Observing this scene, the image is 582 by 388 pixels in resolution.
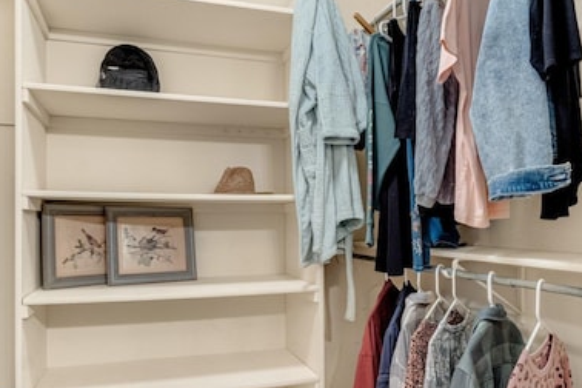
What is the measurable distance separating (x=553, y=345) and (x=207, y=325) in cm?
132

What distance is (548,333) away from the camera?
1.13 meters

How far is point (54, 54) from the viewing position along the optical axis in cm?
171

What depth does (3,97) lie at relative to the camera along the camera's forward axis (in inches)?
64.2

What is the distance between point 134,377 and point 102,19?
1438 millimetres

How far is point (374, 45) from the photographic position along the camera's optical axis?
1627 millimetres

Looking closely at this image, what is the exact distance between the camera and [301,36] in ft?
5.19

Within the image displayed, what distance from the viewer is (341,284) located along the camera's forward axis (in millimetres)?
2090

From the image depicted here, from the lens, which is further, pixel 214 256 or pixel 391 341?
pixel 214 256

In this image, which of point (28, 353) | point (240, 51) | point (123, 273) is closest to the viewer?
point (28, 353)

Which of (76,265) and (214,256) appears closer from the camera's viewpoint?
(76,265)

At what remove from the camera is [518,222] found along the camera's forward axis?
1.55 m

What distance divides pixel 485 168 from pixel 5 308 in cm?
179

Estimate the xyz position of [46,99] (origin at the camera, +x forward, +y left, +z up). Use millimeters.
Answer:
(1490, 907, 348)

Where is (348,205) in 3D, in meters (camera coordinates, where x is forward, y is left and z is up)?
(1.53, -0.20, -0.05)

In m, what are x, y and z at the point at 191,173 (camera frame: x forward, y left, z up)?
(1.89, 0.46, 0.09)

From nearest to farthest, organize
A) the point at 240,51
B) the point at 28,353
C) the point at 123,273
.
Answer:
the point at 28,353, the point at 123,273, the point at 240,51

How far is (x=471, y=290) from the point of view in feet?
5.54

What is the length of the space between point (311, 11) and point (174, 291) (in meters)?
1.15

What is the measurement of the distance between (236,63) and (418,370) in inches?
58.8

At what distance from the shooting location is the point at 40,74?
5.35 ft

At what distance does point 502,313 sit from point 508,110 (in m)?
0.55

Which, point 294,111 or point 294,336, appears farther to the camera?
point 294,336
